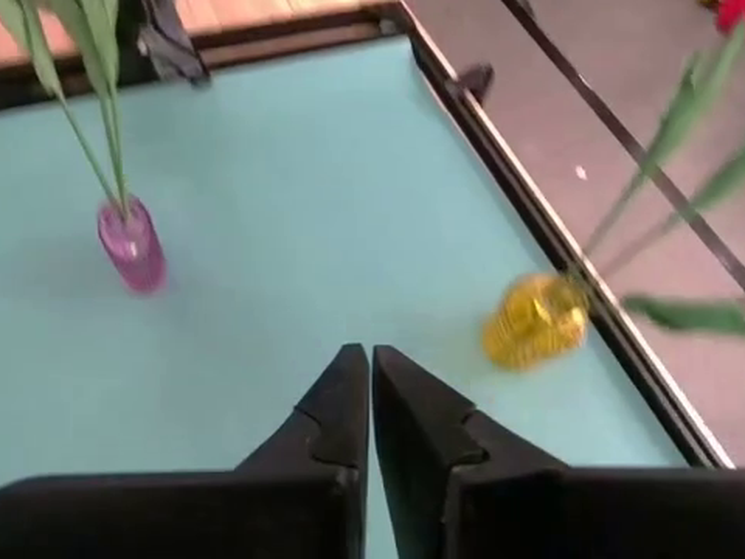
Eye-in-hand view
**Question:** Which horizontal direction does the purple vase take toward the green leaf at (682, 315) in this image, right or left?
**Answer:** right

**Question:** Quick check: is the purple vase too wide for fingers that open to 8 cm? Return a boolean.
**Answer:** false

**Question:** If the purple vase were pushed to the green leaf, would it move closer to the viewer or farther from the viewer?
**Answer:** closer

